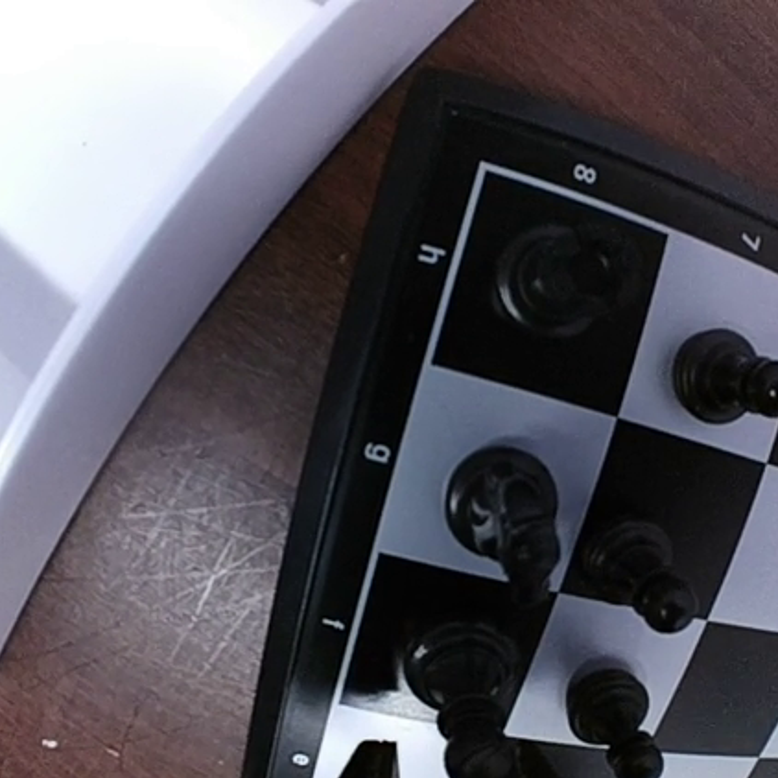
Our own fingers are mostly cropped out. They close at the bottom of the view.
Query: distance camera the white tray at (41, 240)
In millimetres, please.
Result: about 99 mm
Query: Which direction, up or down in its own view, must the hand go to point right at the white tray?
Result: up
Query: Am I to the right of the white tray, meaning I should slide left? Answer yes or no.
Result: yes
